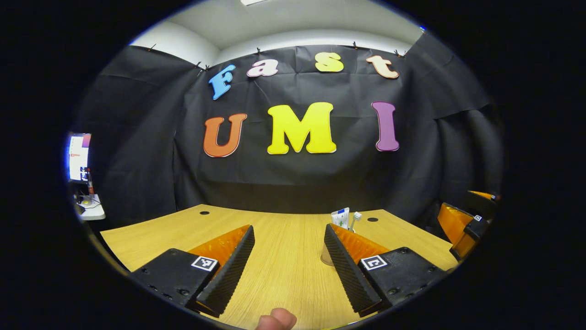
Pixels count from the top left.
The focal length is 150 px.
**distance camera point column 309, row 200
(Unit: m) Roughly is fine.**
The depth is 0.50 meters.

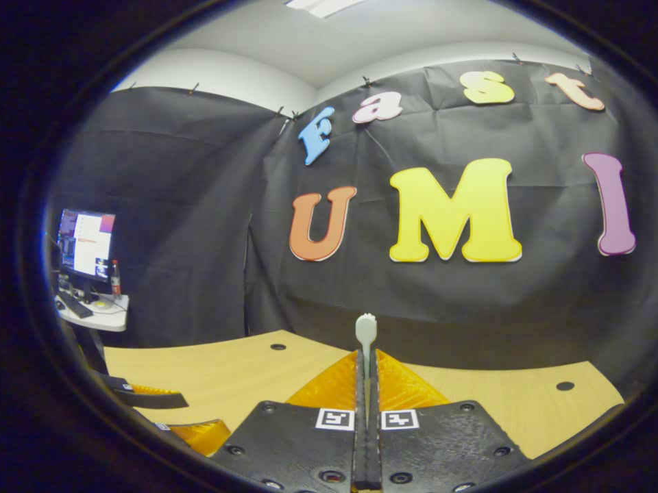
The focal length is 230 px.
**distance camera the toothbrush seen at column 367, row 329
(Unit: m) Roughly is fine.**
The depth is 0.13 meters.

